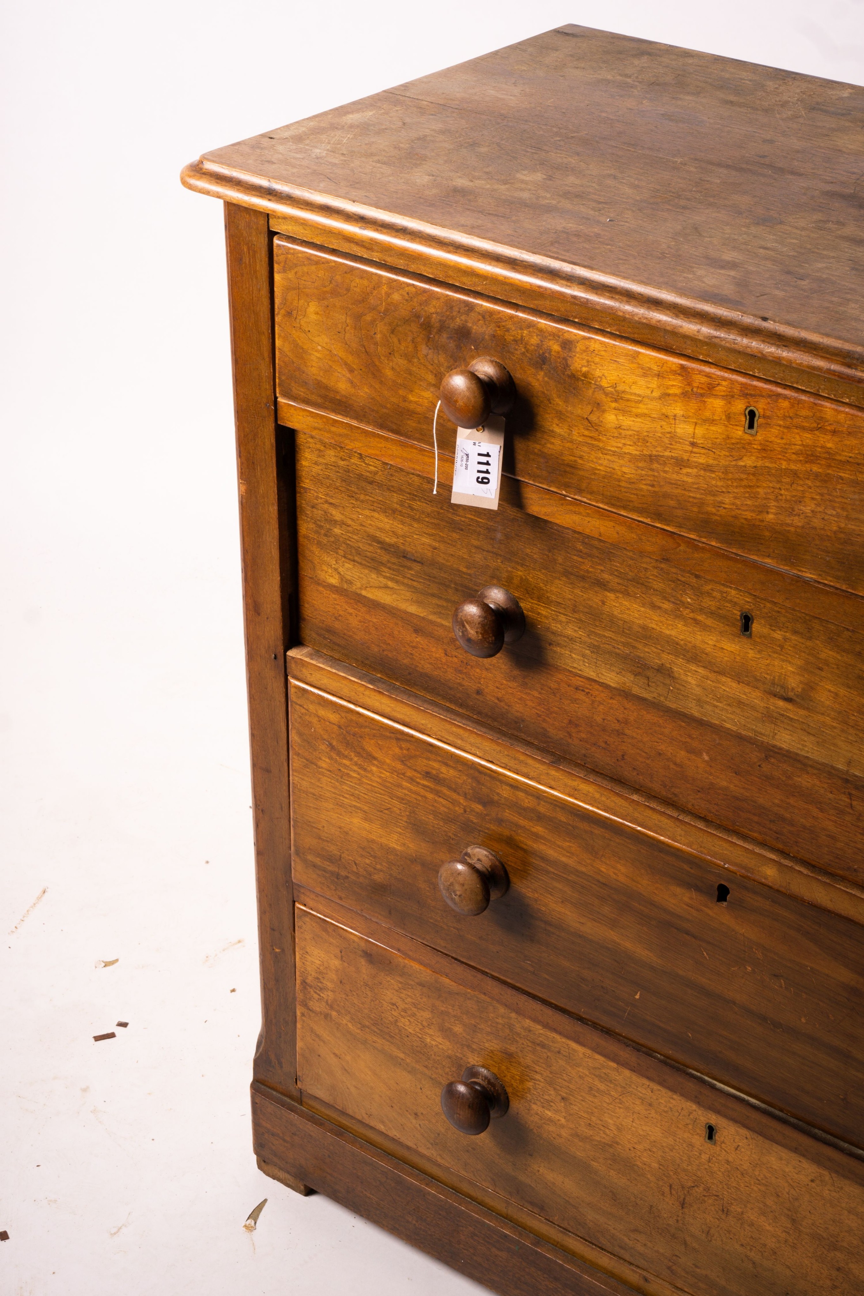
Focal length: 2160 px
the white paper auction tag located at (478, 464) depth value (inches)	61
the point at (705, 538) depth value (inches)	58
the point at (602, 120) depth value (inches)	67
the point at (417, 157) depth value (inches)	63
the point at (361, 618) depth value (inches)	67
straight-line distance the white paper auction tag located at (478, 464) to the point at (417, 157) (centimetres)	25
